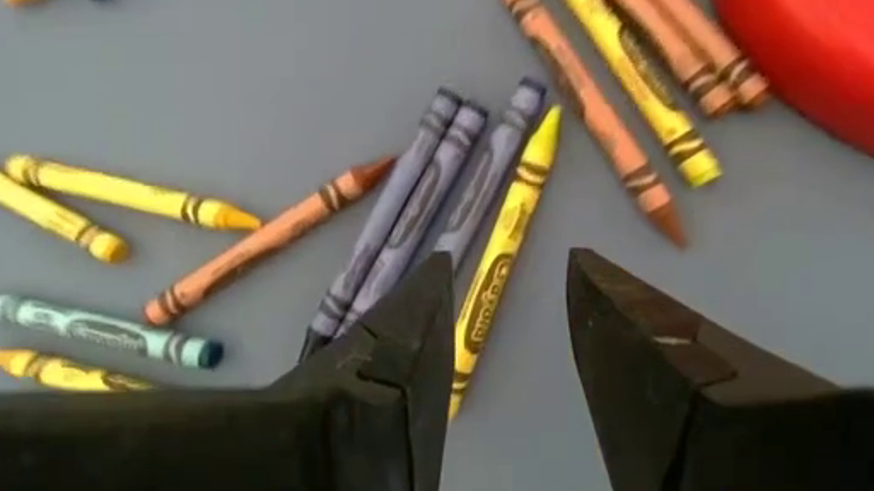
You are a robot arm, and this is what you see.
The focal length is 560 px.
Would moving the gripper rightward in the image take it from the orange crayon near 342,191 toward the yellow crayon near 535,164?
yes
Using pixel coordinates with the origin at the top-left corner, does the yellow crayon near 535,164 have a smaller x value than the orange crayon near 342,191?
no
